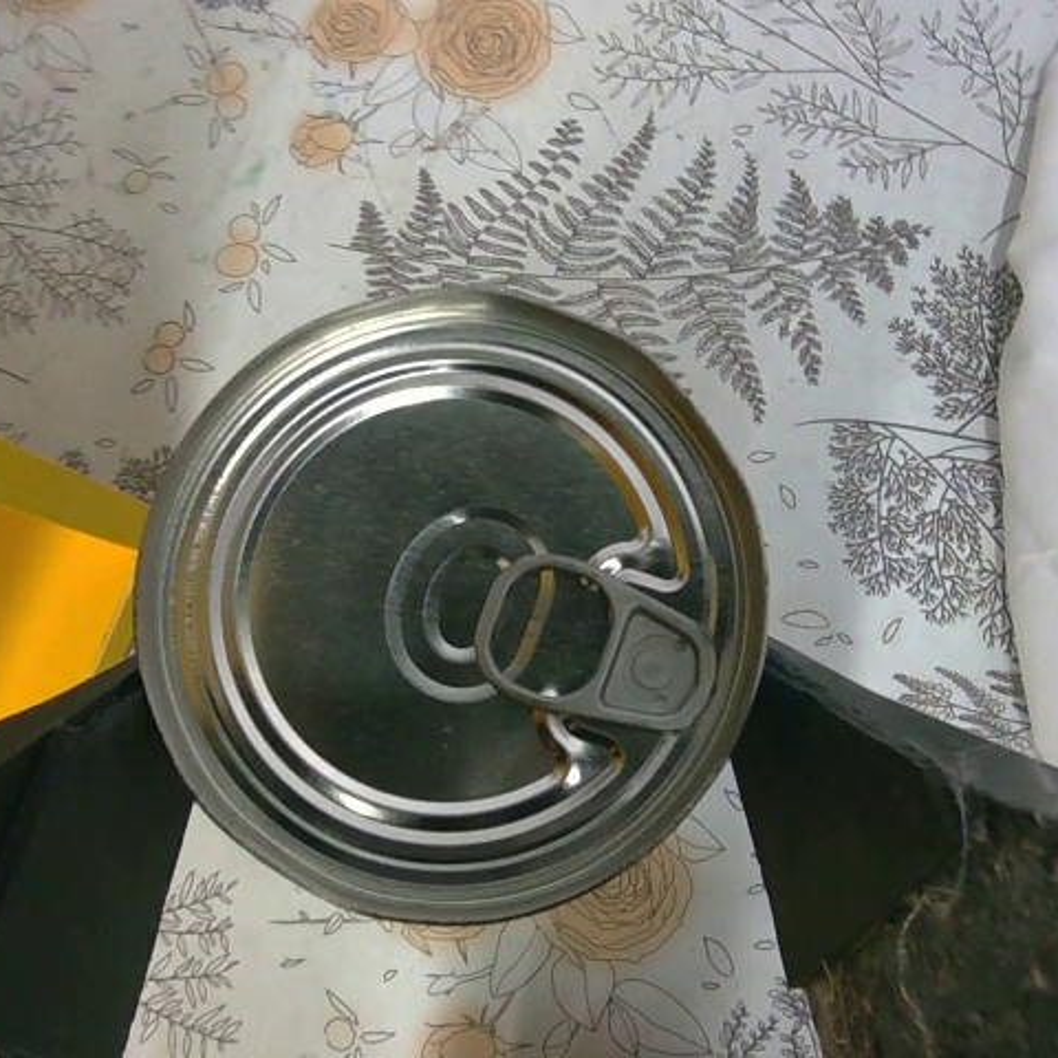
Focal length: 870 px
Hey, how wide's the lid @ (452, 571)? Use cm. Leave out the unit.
7.8

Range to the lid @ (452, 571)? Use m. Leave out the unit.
0.108

